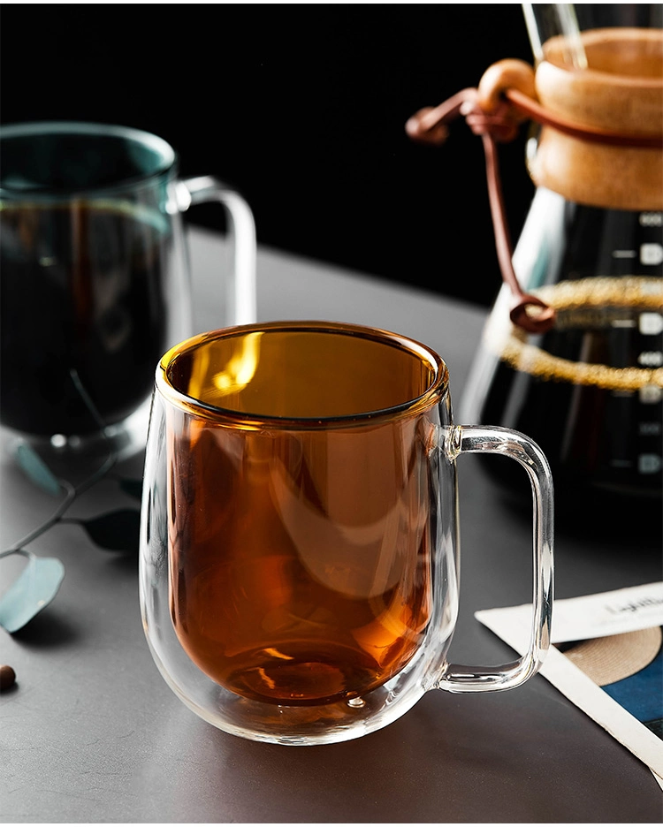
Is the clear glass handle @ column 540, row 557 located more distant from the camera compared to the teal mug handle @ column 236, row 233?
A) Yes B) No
B)
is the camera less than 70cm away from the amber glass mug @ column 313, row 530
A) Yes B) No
A)
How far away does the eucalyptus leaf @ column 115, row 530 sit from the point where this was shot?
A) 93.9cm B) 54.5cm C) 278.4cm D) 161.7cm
B)
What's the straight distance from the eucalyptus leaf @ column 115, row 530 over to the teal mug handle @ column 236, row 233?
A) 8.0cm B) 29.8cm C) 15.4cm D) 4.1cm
C)
